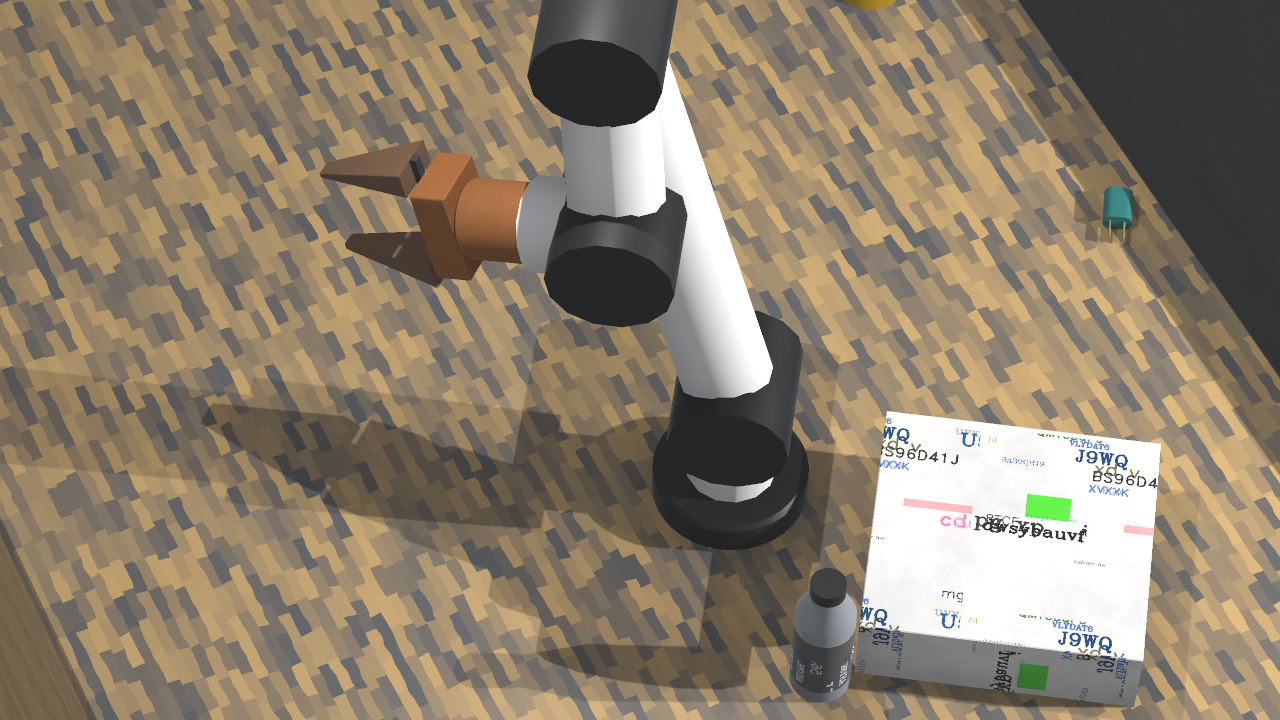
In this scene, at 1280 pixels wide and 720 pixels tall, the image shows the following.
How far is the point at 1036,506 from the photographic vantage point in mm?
3778

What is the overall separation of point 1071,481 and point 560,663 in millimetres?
454

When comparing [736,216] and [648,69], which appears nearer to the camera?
[648,69]

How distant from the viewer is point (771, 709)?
373.8cm

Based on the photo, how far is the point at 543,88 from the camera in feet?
11.126

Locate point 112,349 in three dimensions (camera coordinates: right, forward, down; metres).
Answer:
(-0.460, 3.945, -0.009)

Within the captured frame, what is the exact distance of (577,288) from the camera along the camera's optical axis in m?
3.494

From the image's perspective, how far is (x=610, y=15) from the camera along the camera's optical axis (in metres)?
3.354

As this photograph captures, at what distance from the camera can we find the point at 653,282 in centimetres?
347.5

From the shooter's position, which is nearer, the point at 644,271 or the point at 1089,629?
the point at 644,271

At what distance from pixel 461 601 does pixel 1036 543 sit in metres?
0.483

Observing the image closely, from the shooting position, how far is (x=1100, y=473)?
3799 mm

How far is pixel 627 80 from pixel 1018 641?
2.076 ft

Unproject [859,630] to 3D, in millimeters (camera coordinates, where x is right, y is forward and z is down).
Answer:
(180, 3709, 222)

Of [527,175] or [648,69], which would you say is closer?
[648,69]

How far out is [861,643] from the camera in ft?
12.217

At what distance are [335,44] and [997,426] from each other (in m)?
0.754

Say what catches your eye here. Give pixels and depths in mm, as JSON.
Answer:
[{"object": "bottle", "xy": [823, 638], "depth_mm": 3665}, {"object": "plug", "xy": [1117, 209], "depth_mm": 4035}]
